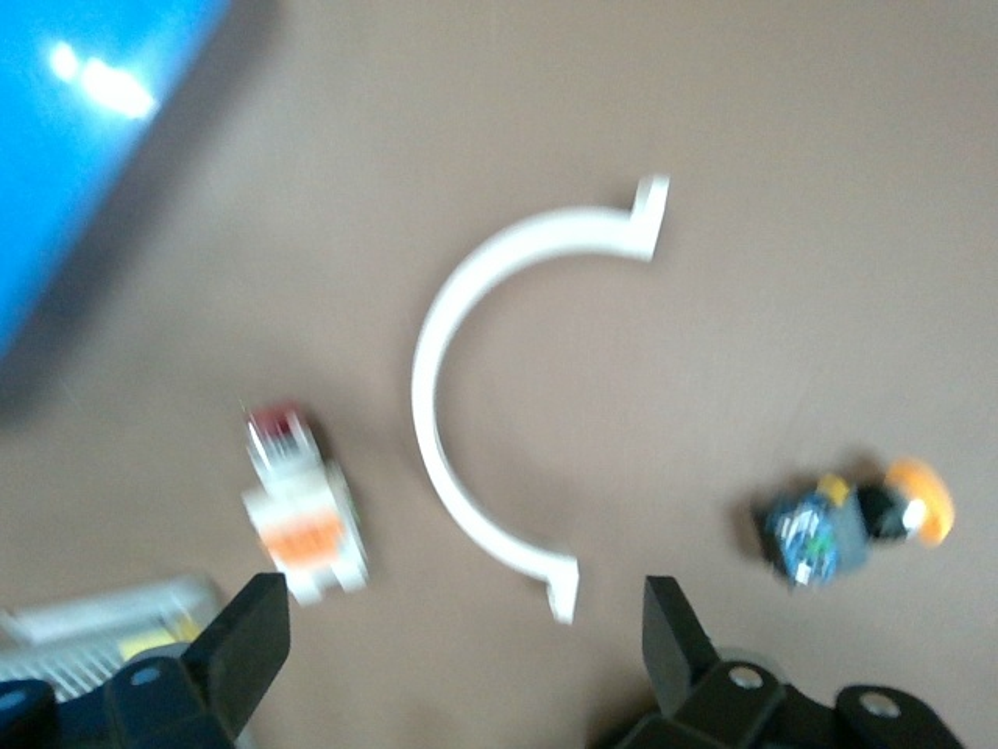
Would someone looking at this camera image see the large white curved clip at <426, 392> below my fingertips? No
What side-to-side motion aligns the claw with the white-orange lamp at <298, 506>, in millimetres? 77 mm to the left
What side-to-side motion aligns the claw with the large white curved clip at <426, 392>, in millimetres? 24 mm to the left
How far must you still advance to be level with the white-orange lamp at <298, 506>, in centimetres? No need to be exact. Roughly 9 cm
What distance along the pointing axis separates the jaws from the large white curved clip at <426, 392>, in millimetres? Roughly 104 mm
